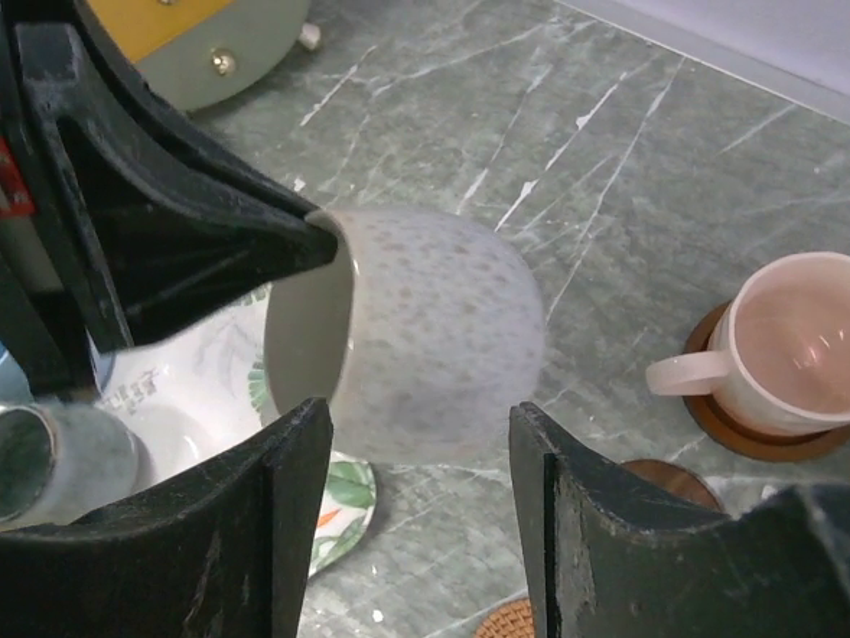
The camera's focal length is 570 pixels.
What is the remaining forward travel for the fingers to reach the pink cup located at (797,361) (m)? 0.136 m
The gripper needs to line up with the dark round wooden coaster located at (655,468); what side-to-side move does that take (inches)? 5.6 in right
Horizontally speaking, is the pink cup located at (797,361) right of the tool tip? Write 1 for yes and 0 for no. 1
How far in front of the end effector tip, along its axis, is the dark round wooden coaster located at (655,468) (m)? 0.088 m
